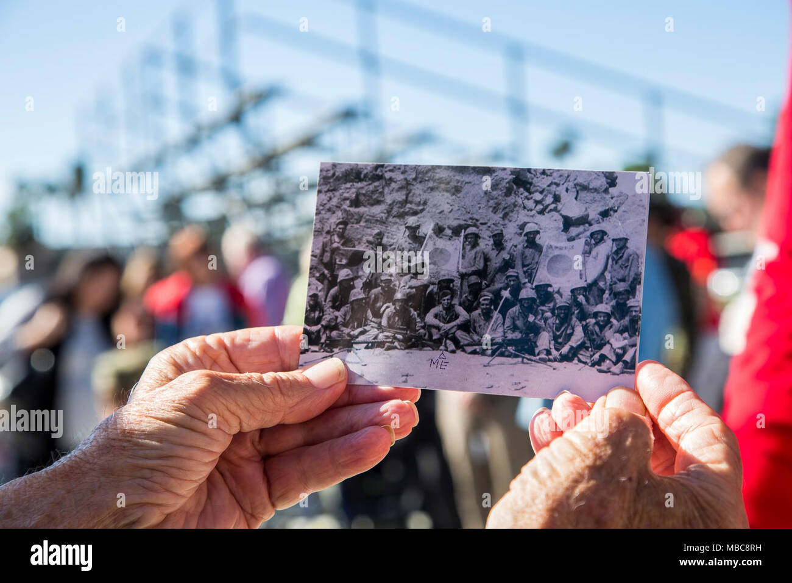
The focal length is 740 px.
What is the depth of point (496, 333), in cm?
33.4
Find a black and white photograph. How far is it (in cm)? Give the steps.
Location: (478, 277)
Opposite edges: (309, 272), (642, 282)
Span in the image = sqrt((642 - 309)^2 + (282 - 272)^2) = 333 px
Actual span: about 15.0 cm
Depth = focal length * actual span / span in the image = 740 * 15.0 / 333 = 33.3 cm
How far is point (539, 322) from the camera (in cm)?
33.2
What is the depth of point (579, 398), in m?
0.322
